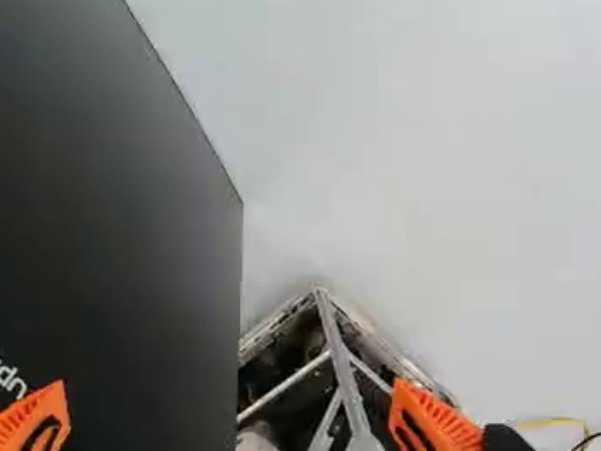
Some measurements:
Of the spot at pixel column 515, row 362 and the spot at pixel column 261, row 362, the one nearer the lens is the spot at pixel column 261, row 362.
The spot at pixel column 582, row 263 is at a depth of 42.2 in.
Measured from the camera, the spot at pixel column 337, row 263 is 39.2 in away.
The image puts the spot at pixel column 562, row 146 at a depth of 37.7 in.
